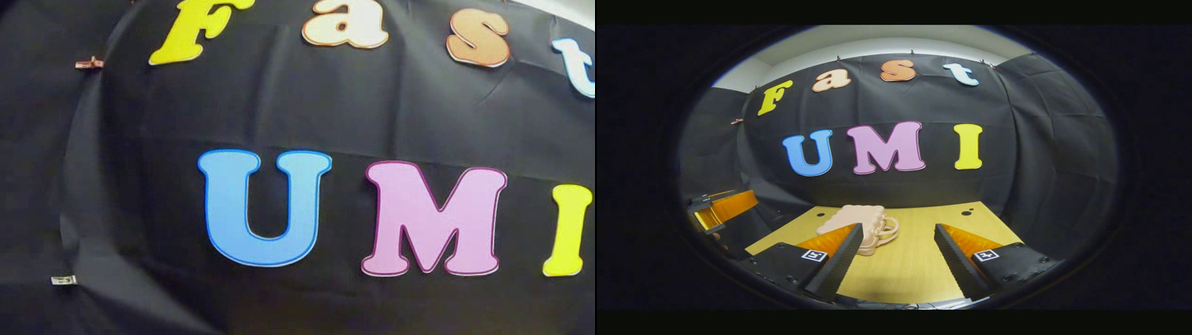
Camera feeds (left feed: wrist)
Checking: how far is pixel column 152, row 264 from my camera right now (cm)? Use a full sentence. The distance between the lens and pixel column 152, row 264 is 79.0 centimeters.
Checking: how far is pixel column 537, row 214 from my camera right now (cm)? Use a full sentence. The distance between the lens and pixel column 537, row 214 is 58.9 centimeters.
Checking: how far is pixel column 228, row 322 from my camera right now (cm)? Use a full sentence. The distance between the lens and pixel column 228, row 322 is 75.7 centimeters.
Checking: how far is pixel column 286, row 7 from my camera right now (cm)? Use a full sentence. The distance between the lens and pixel column 286, row 7 is 81.8 centimeters.
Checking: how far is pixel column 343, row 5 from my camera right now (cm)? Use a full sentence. The distance between the lens and pixel column 343, row 5 is 80.2 centimeters.
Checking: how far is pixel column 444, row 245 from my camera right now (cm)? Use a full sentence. The distance between the lens and pixel column 444, row 245 is 63.2 centimeters.
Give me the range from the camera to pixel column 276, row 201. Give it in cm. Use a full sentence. The camera sees pixel column 276, row 201 at a depth of 72.4 centimeters.
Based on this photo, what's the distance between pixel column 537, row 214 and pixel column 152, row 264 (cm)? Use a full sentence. A string stretched from pixel column 537, row 214 to pixel column 152, row 264 would measure 107.8 centimeters.
